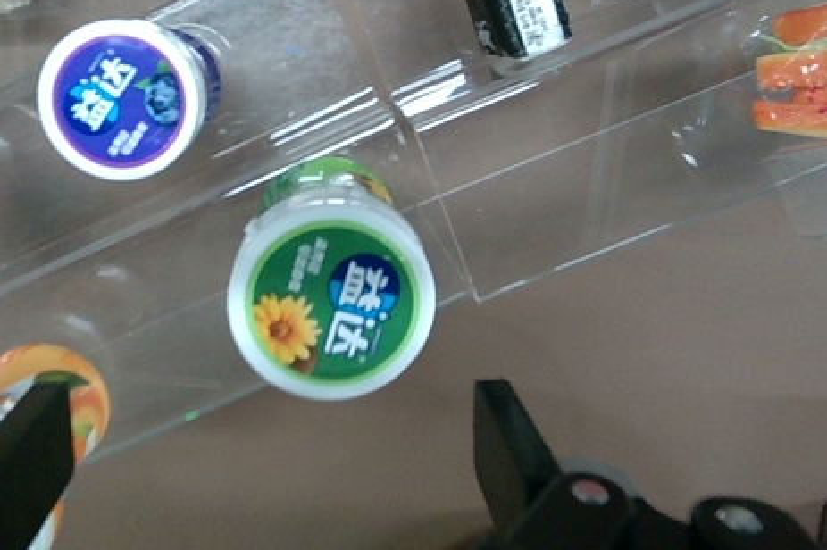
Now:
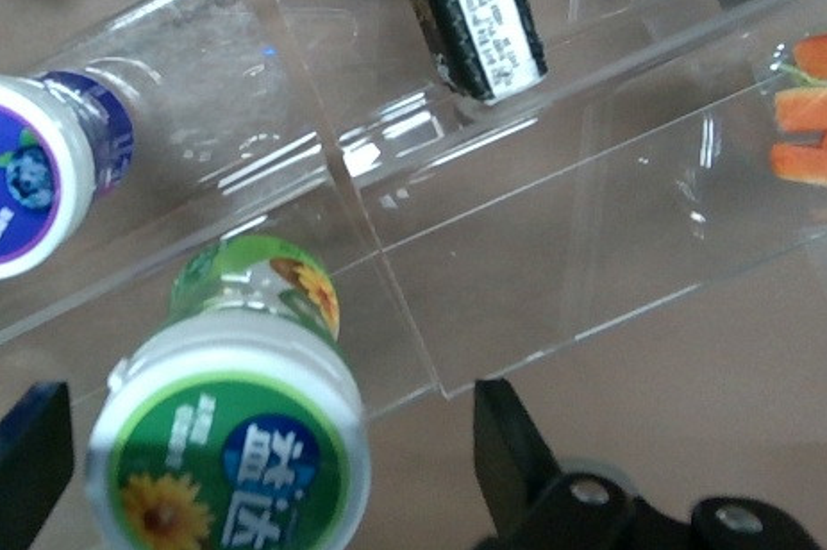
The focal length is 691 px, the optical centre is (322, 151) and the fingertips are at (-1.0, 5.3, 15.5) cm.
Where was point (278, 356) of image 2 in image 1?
[372, 213]
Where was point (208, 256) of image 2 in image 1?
[299, 166]
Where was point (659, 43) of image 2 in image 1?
[664, 16]
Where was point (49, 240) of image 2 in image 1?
[173, 149]
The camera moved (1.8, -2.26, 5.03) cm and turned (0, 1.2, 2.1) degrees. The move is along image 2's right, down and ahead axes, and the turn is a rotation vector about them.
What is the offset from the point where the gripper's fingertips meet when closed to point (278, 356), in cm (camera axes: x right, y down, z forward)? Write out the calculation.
Match in image 1: (372, 213)
Lens distortion: small
With the camera's turn undone = (372, 213) rotated by (0, -1.2, -2.1) degrees = (360, 211)
Parallax in y = 211 − 356 = -145 px
Pixels from centre = 211 − 151 = 60 px
Depth = (focal length × move down − pixels from centre × move ahead) / parallax = (691 × (-2.26) − 60 × 5.03) / (-145) = (-1561.66 − 301.8) / (-145) = -1863.46 / (-145) = 12.9 cm
Right of the camera = (x − centre x) × depth / focal length = (278 − 322) × 12.9 / 691 = -0.8 cm
Down from the camera = (y − centre y) × depth / focal length = (356 − 151) × 12.9 / 691 = 3.8 cm
Offset = (right, down, depth) − fingertips = (-0.8, 3.8, 12.9) − (-1.0, 5.3, 15.5) = (0.2, -1.5, -2.6) cm
Between the fingers? no
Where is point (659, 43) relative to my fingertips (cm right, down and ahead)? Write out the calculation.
Match in image 1: (664, 16)
Lens distortion: small
With the camera's turn undone = (664, 16) rotated by (0, -1.2, -2.1) degrees = (641, 5)
Parallax in y = 5 − 43 = -38 px
Pixels from centre = 5 − 151 = -146 px
Depth = (focal length × move down − pixels from centre × move ahead) / parallax = (691 × (-2.26) − (-146) × 5.03) / (-38) = (-1561.66 − (-734.38)) / (-38) = -827.28 / (-38) = 21.8 cm
Right of the camera = (x − centre x) × depth / focal length = (659 − 322) × 21.8 / 691 = 10.6 cm
Down from the camera = (y − centre y) × depth / focal length = (43 − 151) × 21.8 / 691 = -3.4 cm
Offset = (right, down, depth) − fingertips = (10.6, -3.4, 21.8) − (-1.0, 5.3, 15.5) = (11.6, -8.7, 6.3) cm
Between the fingers? no
